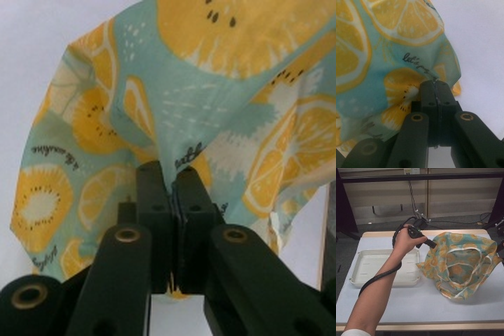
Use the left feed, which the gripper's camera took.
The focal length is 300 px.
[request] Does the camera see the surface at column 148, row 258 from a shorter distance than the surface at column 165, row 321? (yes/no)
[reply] Yes
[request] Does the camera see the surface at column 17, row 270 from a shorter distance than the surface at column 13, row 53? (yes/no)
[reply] Yes
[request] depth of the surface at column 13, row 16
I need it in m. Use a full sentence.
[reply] The photo places the surface at column 13, row 16 at a depth of 0.32 m.
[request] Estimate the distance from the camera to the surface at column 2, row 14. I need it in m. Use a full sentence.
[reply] In this image, the depth of the surface at column 2, row 14 is roughly 0.31 m.
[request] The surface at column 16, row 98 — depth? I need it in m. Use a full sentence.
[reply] The depth of the surface at column 16, row 98 is 0.28 m.
